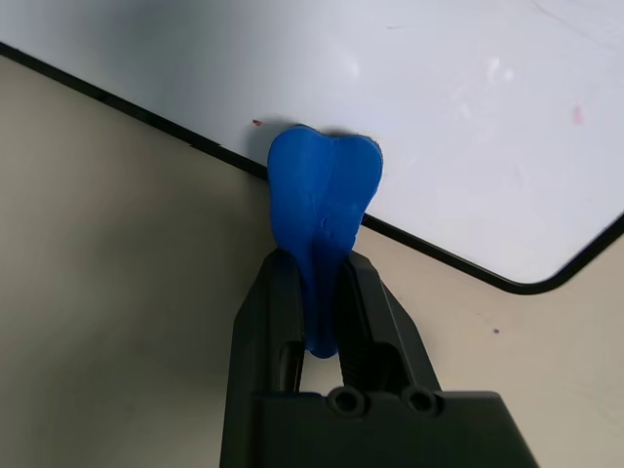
> What distance separates the spot at pixel (411, 426) from the camera?
Approx. 2.4 inches.
> How far is the eraser at (323, 211) from me, looking through this camera?
Approx. 4.5 inches.
> Which one is deeper in the image, the spot at pixel (448, 63) or the spot at pixel (487, 267)?
The spot at pixel (487, 267).
> How far does the camera sit from the spot at pixel (283, 281)?
Approx. 4.0 inches.
> The eraser at (323, 211) is how far from the spot at pixel (448, 63)?
Approx. 2.2 inches.
> whether the spot at pixel (469, 426) is farther from the viewer than the spot at pixel (359, 42)
Answer yes or no.
No.
> Say the depth of the spot at pixel (155, 97).
Approx. 5.1 inches.
